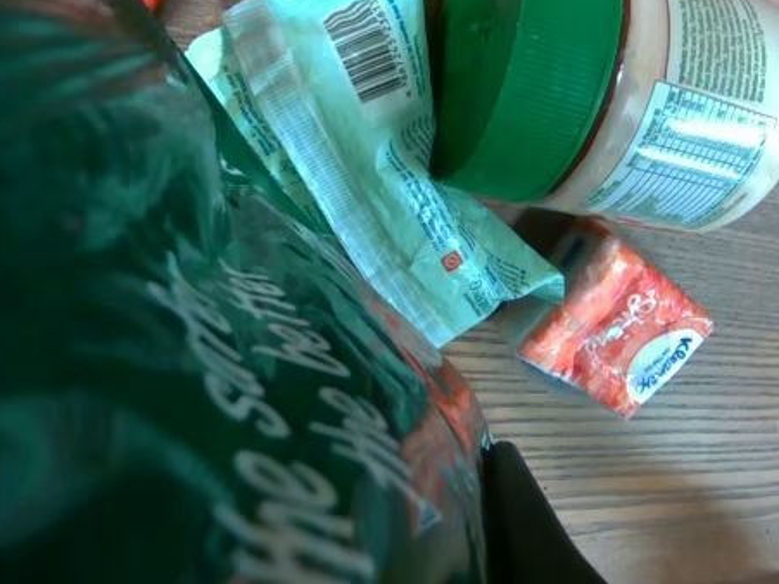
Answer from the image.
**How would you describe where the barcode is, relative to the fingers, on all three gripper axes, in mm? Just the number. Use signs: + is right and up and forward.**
-24, 67, 71

